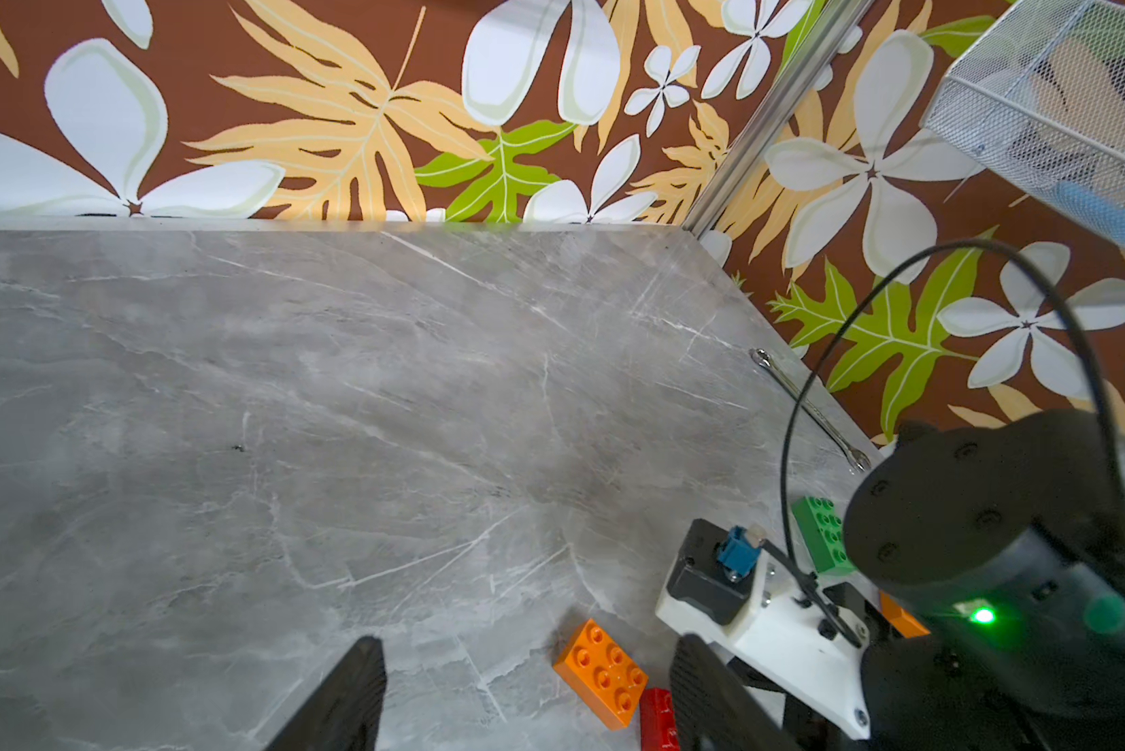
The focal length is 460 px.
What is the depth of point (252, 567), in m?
0.254
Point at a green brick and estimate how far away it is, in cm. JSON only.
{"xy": [813, 512], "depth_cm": 42.6}
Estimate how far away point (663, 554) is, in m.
0.361
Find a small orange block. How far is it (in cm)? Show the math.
Pixel: (596, 668)
Edges: (581, 697), (626, 655)
Size in pixels = sqrt((626 - 581)^2 + (697 - 655)^2) = 62 px
Actual size ≈ 3.5 cm
Distance = focal length * actual size / size in pixels = 460 * 3.5 / 62 = 26.0 cm
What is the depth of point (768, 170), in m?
0.677
